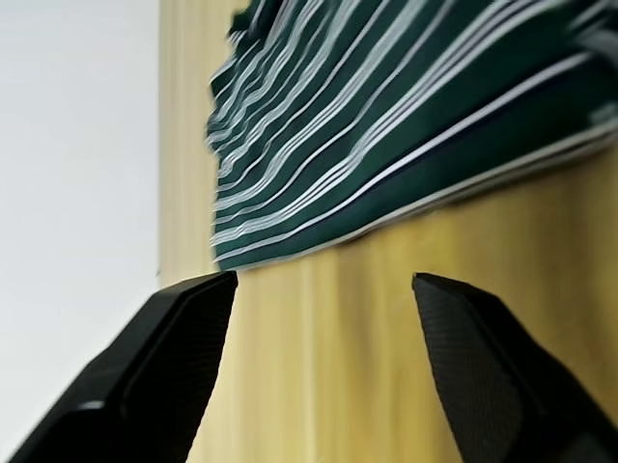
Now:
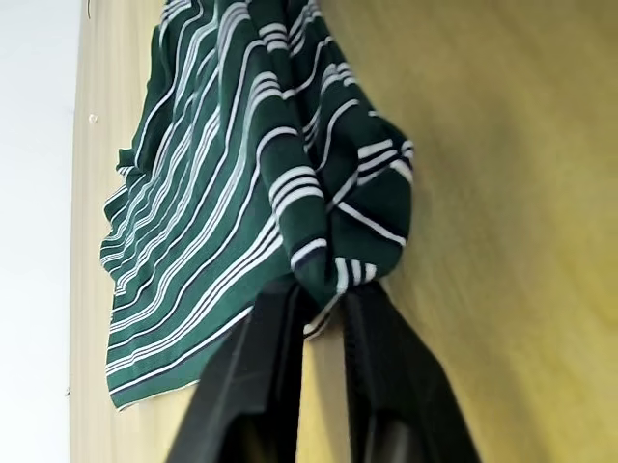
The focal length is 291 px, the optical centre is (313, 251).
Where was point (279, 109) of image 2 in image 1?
out of view
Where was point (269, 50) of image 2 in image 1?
out of view
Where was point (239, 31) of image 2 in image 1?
out of view
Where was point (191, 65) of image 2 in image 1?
out of view
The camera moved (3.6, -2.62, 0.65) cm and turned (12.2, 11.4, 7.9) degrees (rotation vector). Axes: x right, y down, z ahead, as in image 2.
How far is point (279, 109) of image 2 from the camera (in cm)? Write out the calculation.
In image 1: out of view, so can't triangulate
Depth ≈ 9.8 cm
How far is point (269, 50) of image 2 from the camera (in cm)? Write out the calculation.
In image 1: out of view, so can't triangulate
Depth ≈ 11.3 cm
